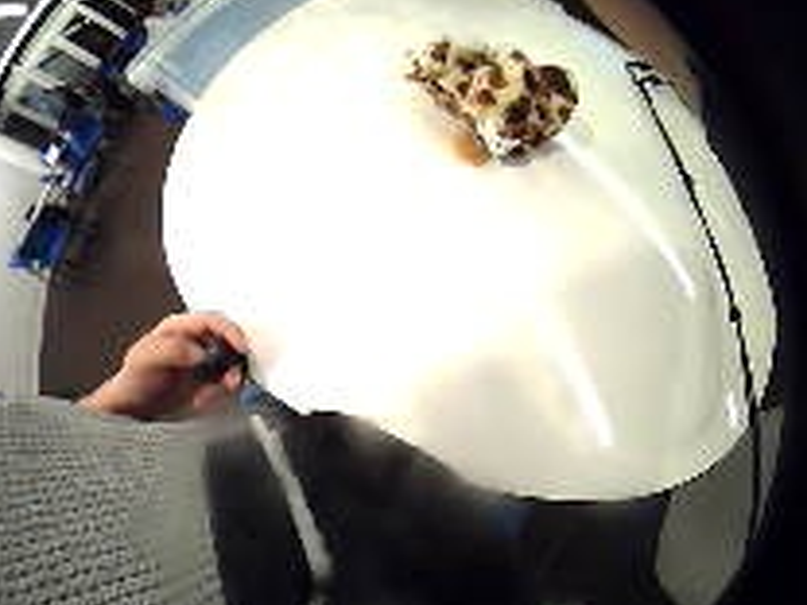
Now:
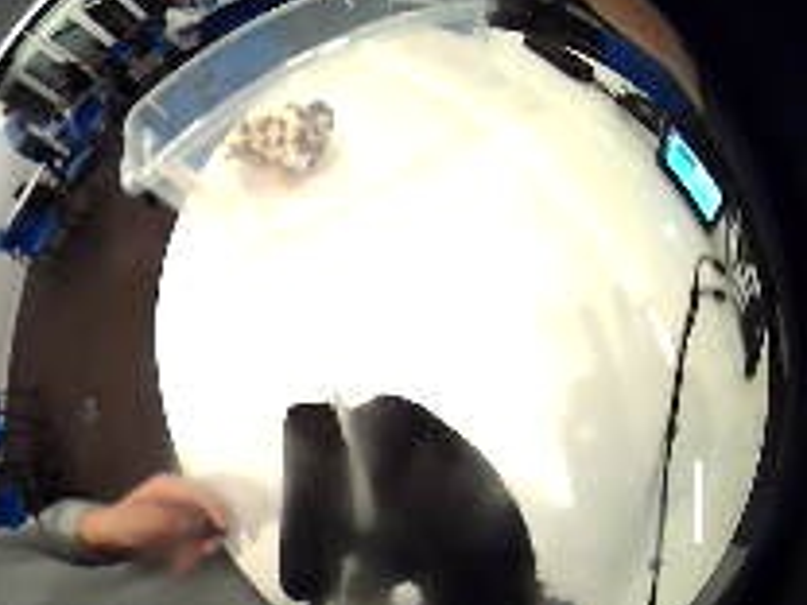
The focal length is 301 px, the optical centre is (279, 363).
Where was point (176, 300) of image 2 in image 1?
[179, 182]
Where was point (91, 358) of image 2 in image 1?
[116, 351]
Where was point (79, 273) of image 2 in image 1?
[97, 276]
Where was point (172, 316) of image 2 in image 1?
[176, 193]
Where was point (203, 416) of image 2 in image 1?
[205, 250]
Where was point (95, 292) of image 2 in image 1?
[114, 289]
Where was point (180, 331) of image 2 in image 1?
[183, 199]
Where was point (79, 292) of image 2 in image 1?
[99, 293]
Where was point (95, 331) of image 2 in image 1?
[117, 325]
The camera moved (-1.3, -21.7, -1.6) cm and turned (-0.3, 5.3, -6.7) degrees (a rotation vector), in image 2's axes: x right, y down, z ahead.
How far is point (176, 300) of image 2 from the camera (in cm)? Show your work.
Match in image 1: (179, 182)
Lens distortion: too large to triangulate
Estimated depth ≈ 41.5 cm
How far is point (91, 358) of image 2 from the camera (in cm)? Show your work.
Match in image 1: (116, 351)
Lens distortion: too large to triangulate
Estimated depth ≈ 198.7 cm
